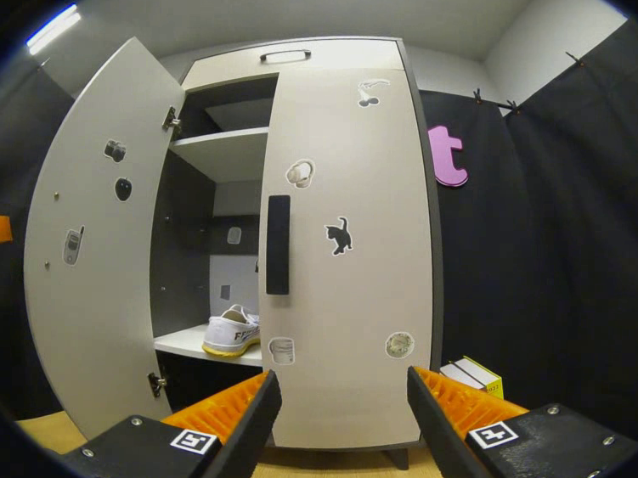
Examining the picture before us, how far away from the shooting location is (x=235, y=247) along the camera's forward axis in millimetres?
729

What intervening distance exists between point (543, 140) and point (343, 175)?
0.876 metres

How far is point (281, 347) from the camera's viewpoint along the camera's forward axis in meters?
0.369

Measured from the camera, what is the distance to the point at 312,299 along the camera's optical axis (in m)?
0.378

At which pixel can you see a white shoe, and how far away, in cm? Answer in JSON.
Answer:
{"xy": [231, 330], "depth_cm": 43.6}

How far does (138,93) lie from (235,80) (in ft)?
0.745

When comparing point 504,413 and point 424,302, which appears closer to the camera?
point 504,413

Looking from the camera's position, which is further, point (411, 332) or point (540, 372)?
point (540, 372)

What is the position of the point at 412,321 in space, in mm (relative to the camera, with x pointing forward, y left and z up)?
(361, -135, -136)

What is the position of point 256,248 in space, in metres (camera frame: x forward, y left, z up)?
(0.727, 0.172, -0.029)

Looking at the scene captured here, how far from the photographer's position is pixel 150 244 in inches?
18.03

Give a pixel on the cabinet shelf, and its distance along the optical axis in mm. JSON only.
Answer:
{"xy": [179, 343], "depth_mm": 462}

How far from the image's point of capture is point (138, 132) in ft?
1.214

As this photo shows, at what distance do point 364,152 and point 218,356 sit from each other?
1.567 feet

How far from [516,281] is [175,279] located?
0.988 metres

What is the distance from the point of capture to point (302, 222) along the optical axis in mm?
399

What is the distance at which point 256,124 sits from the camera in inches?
27.31

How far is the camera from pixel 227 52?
0.509m

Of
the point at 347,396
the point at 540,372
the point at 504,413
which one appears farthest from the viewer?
the point at 540,372
